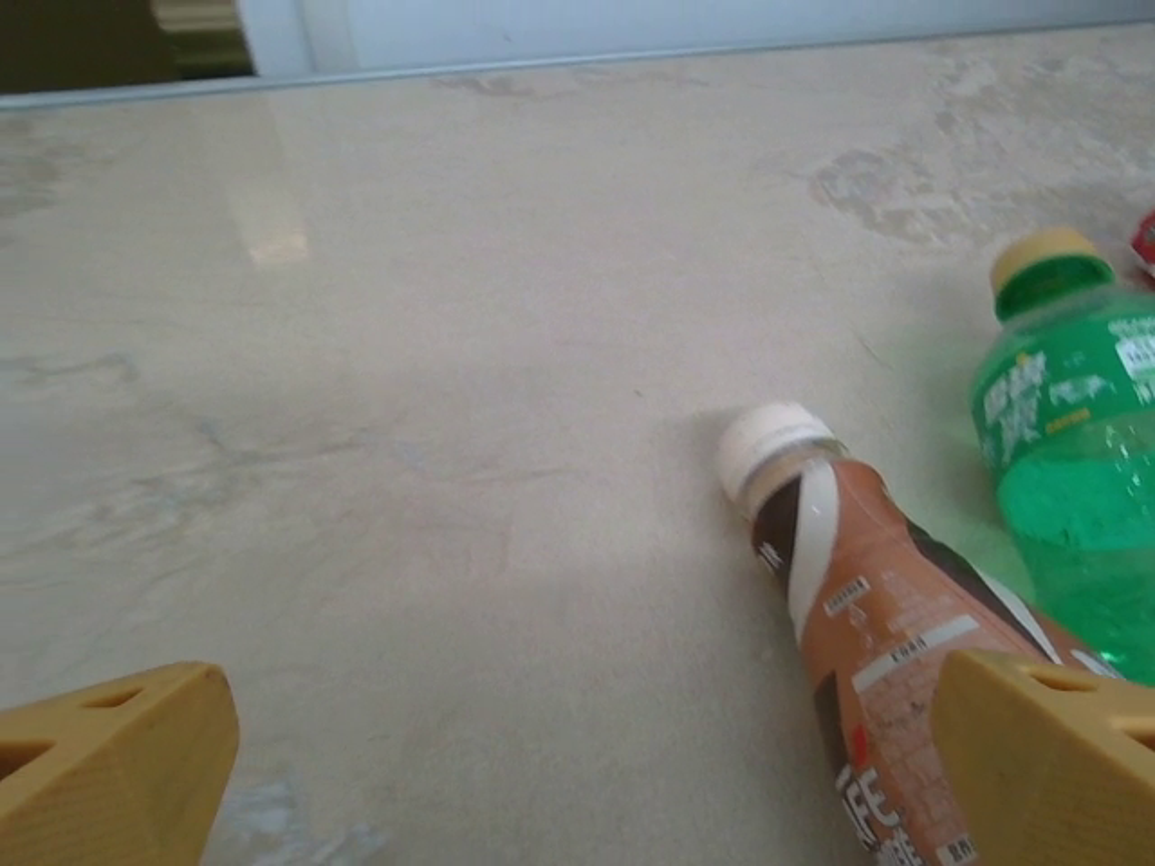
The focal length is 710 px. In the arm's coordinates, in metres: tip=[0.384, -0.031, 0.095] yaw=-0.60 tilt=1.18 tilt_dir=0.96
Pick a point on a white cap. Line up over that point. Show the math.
White cap: at (773, 444)
Spot straight below the gripper: (566, 824)
Offset right in the picture ≈ 0.054 m
Offset up in the picture ≈ 0.083 m
Picture right, in the arm's axes = (cos(yaw), sin(yaw)) = (cos(-0.60), sin(-0.60)) = (0.825, -0.565)
Picture up, in the arm's axes = (-sin(yaw), cos(yaw)) = (0.565, 0.825)
Move = offset right × picture right + offset up × picture up = 0.054 × (0.825, -0.565) + 0.083 × (0.565, 0.825) = (0.091, 0.038) m
Target = tip + move = (0.384, -0.031) + (0.091, 0.038) = (0.475, 0.007) m
Distance to move = √(0.091² + 0.038²) = 0.099 m
Lined up already (within 0.02 m)? 0.099 ≥ 0.02, so no
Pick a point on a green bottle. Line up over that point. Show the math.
Green bottle: at (1074, 469)
Spot straight below the gripper: (566, 824)
Offset right in the picture ≈ 0.121 m
Offset up in the picture ≈ 0.067 m
Picture right, in the arm's axes = (cos(yaw), sin(yaw)) = (cos(-0.60), sin(-0.60)) = (0.825, -0.565)
Picture up, in the arm's axes = (-sin(yaw), cos(yaw)) = (0.565, 0.825)
Move = offset right × picture right + offset up × picture up = 0.121 × (0.825, -0.565) + 0.067 × (0.565, 0.825) = (0.138, -0.013) m
Target = tip + move = (0.384, -0.031) + (0.138, -0.013) = (0.522, -0.044) m
Distance to move = √(0.138² + (-0.013)²) = 0.139 m
Lined up already (within 0.02 m)? 0.139 ≥ 0.02, so no
